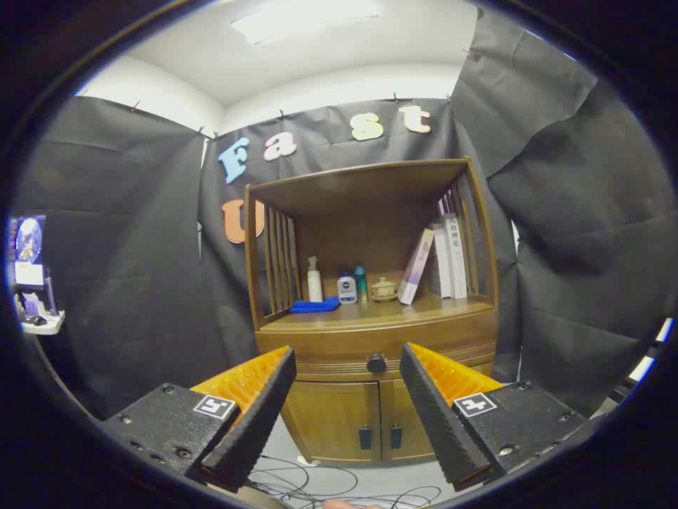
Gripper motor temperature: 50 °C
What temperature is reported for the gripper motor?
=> The reported gripper motor temperature is 50 °C.
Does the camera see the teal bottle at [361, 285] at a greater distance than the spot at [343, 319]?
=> yes
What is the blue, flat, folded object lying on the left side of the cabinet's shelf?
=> It appears to be a folded cloth.
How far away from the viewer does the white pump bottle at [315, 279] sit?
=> Depth: 76.8 centimetres.
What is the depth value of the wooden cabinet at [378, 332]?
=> The wooden cabinet at [378, 332] sits about 42.0 centimetres away.
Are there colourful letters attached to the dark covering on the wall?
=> Yes, there are colourful letters attached to the dark covering.
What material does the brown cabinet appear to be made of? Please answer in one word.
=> Wood
